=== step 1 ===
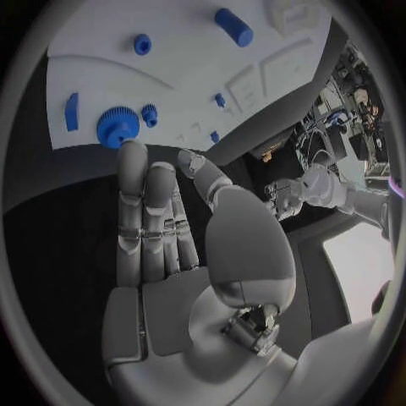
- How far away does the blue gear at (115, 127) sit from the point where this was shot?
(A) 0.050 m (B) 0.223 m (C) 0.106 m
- (C)
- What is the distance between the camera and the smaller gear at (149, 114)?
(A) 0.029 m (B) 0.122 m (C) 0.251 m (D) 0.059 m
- (B)
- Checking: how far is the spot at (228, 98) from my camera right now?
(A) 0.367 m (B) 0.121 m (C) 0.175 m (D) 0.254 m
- (C)
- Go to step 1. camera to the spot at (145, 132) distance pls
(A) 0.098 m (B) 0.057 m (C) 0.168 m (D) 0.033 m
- (C)
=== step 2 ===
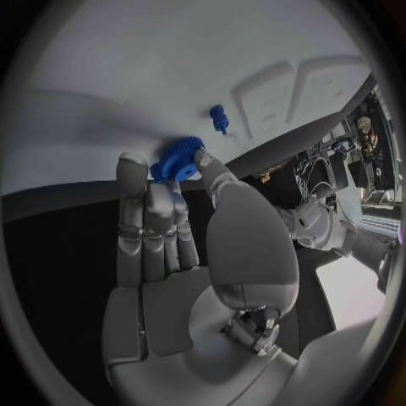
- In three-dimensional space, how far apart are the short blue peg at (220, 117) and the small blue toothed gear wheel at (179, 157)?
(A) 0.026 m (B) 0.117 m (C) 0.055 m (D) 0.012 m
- (C)
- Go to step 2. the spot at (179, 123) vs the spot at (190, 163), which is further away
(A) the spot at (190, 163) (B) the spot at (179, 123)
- (A)
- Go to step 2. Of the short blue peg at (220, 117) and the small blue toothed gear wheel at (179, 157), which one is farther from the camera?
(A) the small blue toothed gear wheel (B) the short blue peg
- (A)
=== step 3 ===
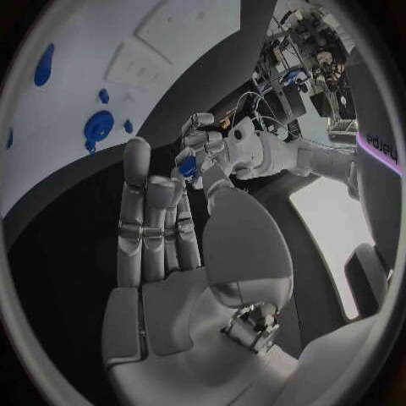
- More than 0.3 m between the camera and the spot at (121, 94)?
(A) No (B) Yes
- (A)
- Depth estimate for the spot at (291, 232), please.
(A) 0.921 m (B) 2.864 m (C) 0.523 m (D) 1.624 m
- (D)
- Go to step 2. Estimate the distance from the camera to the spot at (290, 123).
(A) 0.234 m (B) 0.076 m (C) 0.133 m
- (C)
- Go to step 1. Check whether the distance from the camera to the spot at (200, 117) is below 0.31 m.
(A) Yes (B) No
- (A)
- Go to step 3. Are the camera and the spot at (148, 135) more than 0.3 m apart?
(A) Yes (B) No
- (A)
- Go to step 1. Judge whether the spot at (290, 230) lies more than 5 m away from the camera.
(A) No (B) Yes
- (A)
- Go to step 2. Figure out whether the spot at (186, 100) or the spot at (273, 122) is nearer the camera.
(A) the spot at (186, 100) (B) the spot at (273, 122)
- (A)
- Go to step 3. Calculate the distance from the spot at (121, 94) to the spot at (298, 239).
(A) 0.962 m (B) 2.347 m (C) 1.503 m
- (B)
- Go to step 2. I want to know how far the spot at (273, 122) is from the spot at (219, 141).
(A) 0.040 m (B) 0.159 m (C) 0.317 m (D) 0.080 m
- (D)
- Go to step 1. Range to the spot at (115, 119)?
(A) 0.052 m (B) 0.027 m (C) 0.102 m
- (C)
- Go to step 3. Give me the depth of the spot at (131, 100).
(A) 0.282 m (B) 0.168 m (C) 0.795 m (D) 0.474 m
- (B)
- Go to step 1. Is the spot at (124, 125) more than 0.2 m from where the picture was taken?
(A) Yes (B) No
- (B)
